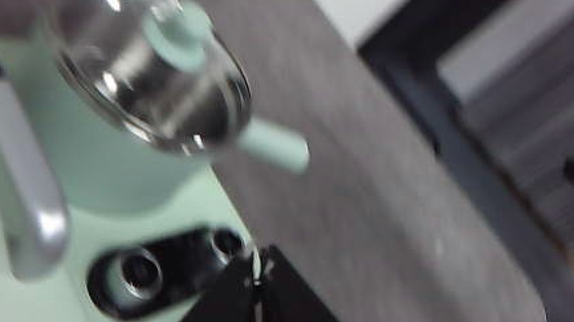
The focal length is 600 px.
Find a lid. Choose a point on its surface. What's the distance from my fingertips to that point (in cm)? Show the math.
Where the fingertips would meet: at (262, 267), depth ≈ 12.3 cm
Lid: at (137, 48), depth ≈ 41.1 cm
Forward = object depth - fingertip depth = 41.1 - 12.3 = 28.8 cm
Right of the fingertips ≈ -8.4 cm
Down from the fingertips ≈ -8.0 cm
Distance = √(forward² + right² + down²) = √(28.8² + (-8.4)² + (-8.0)²) = 31.0 cm
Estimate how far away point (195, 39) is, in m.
0.396
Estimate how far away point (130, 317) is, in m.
0.370
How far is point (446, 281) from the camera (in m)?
0.754
